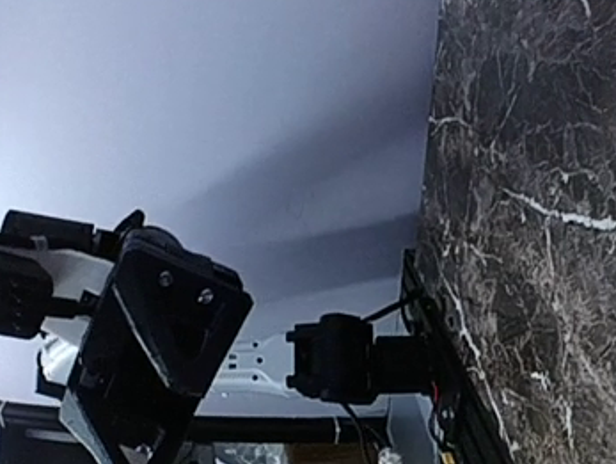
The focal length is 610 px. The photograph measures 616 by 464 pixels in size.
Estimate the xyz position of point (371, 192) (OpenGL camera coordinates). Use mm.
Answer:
(84, 51, -792)

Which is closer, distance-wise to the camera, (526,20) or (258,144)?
(526,20)

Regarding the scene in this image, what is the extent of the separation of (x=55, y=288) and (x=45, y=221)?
83 millimetres

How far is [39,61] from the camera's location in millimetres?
717

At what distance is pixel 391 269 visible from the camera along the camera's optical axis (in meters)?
0.831

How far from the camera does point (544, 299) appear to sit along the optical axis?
15.00 inches

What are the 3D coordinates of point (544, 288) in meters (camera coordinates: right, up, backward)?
(0.156, -0.039, -0.381)

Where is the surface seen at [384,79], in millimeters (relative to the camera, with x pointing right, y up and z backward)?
(94, 191, -740)

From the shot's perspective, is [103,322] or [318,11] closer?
[103,322]

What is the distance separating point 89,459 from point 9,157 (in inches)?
21.22

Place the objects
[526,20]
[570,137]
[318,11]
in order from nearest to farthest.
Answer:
[570,137], [526,20], [318,11]

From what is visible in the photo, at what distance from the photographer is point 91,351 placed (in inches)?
11.13

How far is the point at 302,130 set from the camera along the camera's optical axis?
0.762 metres

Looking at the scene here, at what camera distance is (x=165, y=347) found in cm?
24.4

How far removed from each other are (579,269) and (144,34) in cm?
59.0

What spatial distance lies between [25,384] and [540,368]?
2.594 feet

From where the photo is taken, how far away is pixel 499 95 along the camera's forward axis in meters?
0.468

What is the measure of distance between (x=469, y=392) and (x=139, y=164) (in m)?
0.496

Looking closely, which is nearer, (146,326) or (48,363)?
(146,326)

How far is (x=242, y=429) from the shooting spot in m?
0.887

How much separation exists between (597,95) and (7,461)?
1066 millimetres

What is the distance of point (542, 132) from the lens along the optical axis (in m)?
0.387

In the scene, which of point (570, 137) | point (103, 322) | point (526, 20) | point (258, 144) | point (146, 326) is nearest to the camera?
point (146, 326)
